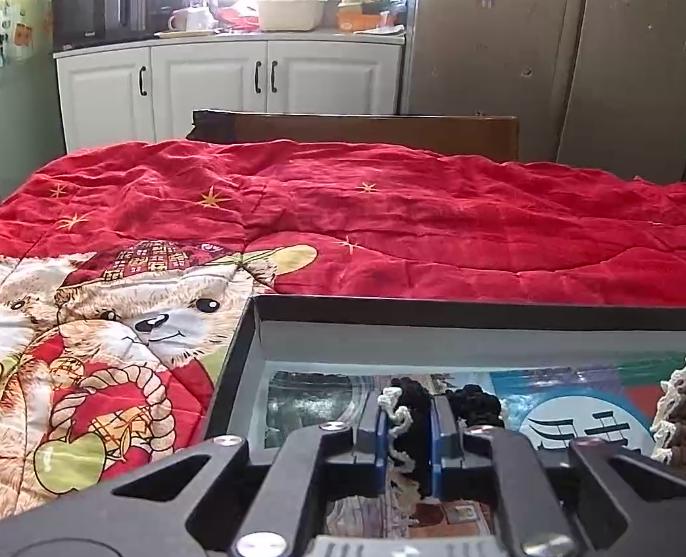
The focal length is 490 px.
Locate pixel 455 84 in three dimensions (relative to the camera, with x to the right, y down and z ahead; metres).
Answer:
(0.288, -0.520, 1.209)

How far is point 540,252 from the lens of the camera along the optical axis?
0.346m

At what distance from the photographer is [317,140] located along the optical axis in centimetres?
63.4

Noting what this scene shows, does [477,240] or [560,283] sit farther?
[477,240]

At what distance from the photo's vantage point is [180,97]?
1629 millimetres

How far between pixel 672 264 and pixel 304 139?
1.548 feet

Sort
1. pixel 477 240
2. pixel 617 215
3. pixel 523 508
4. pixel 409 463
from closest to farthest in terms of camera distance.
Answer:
pixel 523 508 → pixel 409 463 → pixel 477 240 → pixel 617 215

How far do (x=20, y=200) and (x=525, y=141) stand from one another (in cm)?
123.2

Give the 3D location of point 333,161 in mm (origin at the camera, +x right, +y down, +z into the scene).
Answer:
(-11, -115, 473)

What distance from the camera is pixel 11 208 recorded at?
1.262 feet

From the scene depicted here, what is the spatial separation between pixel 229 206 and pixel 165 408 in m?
0.210

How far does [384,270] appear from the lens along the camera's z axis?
0.315 meters

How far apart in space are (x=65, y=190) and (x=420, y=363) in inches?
15.09

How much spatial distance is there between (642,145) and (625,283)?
1205 mm

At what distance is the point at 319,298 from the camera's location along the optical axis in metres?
0.228

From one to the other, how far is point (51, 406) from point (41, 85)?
204.6 centimetres

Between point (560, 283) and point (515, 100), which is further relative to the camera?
point (515, 100)

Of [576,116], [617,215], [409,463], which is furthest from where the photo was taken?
[576,116]

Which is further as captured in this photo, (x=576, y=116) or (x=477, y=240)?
(x=576, y=116)

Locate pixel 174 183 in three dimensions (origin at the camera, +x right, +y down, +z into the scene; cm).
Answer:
(-15.5, -8.5, 42.3)

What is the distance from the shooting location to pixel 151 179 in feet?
1.378

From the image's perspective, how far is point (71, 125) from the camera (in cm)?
171.3

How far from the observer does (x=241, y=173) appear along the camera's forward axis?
1.475 feet
